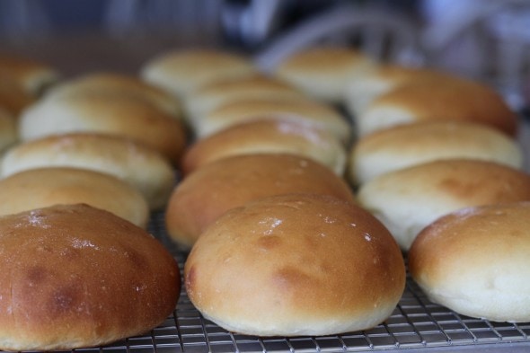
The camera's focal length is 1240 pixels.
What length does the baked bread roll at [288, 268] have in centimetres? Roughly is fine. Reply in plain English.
The estimate for the length of the baked bread roll at [288, 268] is 10 cm.
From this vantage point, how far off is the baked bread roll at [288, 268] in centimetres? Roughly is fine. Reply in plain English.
The photo places the baked bread roll at [288, 268] at a depth of 56 cm.
